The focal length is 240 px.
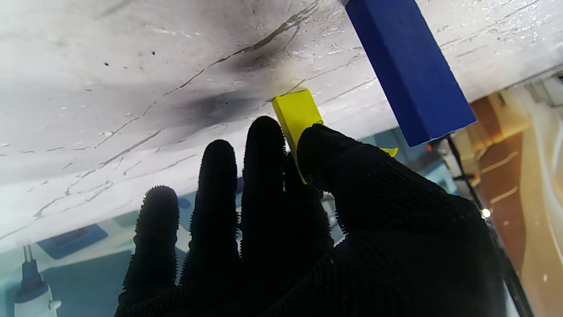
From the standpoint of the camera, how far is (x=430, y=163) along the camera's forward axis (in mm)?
834

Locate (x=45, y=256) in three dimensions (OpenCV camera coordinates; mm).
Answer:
(-369, 161, 385)

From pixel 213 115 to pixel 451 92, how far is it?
0.287 ft

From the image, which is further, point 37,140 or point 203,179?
point 203,179

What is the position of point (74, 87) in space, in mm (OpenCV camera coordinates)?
(-50, -18, 60)

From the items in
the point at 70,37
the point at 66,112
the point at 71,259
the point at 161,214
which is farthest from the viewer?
the point at 71,259

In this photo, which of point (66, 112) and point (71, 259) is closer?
point (66, 112)

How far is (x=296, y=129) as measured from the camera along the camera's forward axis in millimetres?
106

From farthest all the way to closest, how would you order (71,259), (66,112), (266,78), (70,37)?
(71,259), (266,78), (66,112), (70,37)

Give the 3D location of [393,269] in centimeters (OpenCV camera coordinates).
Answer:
(2.4, 2.2, 4.8)

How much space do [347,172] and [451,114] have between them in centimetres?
3.0

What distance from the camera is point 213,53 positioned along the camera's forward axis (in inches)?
2.66

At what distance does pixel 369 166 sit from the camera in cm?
6.8

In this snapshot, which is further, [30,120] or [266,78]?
[266,78]

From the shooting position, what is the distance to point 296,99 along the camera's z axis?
11.2 centimetres

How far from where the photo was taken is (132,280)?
103 millimetres

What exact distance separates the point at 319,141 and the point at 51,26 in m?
0.071

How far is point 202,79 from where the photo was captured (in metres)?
0.078

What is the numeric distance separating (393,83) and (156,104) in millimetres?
74

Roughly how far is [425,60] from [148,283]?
0.423 feet

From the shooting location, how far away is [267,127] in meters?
0.099

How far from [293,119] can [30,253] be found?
514 mm

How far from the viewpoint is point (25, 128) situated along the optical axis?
0.230ft
